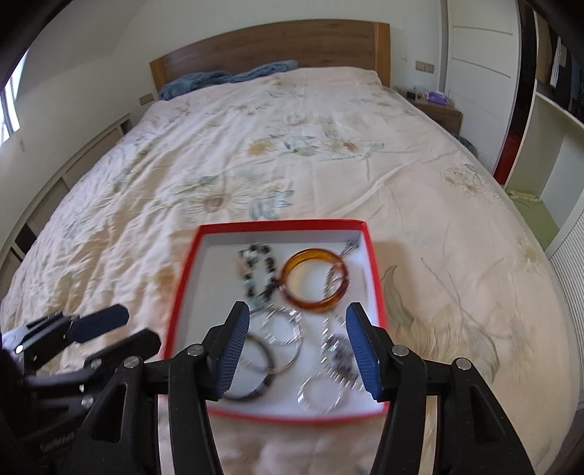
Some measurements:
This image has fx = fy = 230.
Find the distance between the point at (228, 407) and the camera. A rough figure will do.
About 17cm

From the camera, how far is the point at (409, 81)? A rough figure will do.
About 126cm

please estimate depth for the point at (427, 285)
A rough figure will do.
About 22cm

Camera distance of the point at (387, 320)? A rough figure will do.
About 21cm

